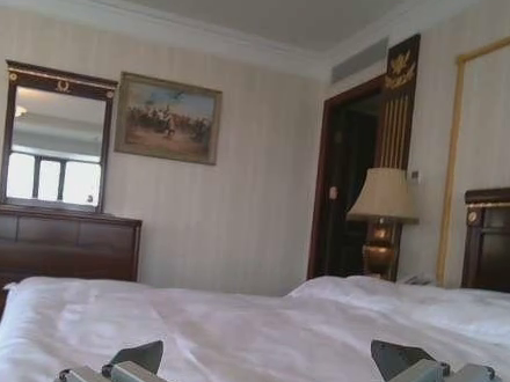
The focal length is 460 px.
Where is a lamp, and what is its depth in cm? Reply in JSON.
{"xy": [384, 201], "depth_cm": 268.2}
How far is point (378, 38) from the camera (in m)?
3.376
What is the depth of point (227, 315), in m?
1.156
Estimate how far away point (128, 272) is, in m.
3.063
